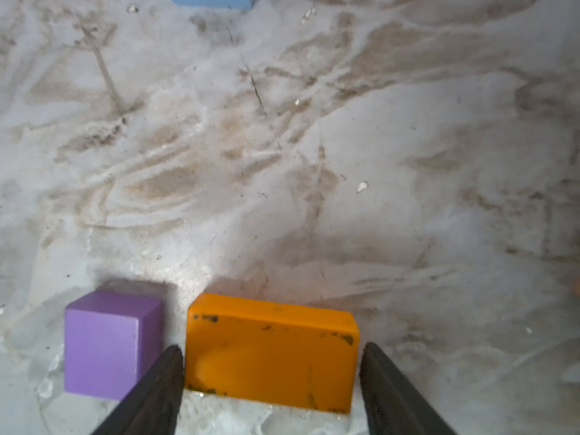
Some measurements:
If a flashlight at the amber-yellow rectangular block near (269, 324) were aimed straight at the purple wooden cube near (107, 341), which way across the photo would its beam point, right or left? Left
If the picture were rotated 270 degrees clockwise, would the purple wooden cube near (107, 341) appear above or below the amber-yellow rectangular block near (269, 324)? Below
